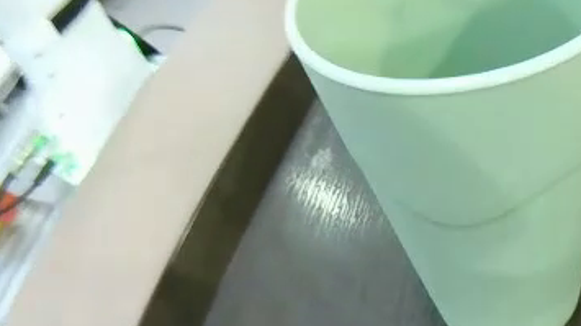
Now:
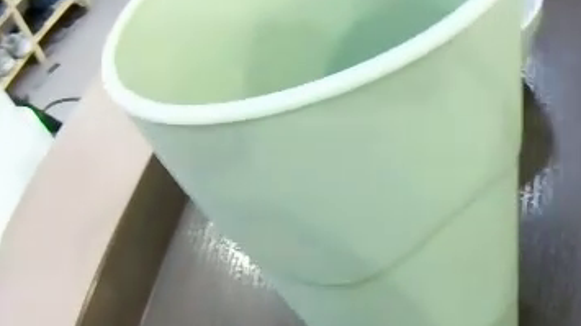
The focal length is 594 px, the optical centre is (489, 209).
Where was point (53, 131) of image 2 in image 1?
[147, 56]
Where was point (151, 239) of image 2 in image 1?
[255, 170]
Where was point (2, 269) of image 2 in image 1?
[99, 181]
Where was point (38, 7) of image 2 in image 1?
out of view
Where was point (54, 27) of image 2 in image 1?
out of view
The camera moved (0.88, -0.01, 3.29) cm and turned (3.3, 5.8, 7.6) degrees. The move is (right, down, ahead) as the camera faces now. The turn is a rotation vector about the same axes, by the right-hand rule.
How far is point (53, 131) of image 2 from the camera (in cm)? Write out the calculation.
Same point in image 1: (147, 56)
Lens distortion: too large to triangulate
Depth ≈ 55.9 cm
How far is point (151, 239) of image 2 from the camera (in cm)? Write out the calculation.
Same point in image 1: (255, 170)
Lens distortion: too large to triangulate
Depth ≈ 27.0 cm
